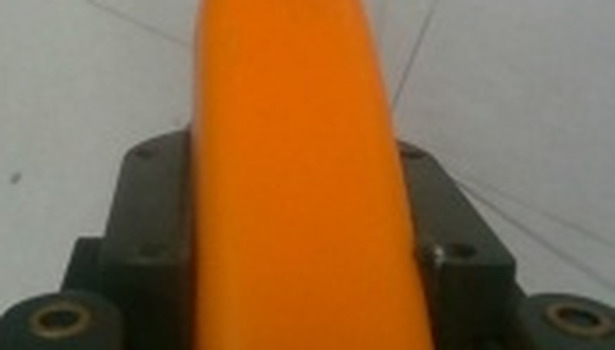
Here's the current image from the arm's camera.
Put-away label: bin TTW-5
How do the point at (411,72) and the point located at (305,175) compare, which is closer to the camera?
The point located at (305,175).
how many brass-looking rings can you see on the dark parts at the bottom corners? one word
Two
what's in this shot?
A smooth orange object sits between dark gripper parts, with a pale grey surface marked by thin lines behind it.
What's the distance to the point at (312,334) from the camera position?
Roughly 2.9 inches.
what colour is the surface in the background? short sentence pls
It's a pale grey.
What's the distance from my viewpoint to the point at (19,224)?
Roughly 6.4 inches.
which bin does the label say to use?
Bin TTW-5
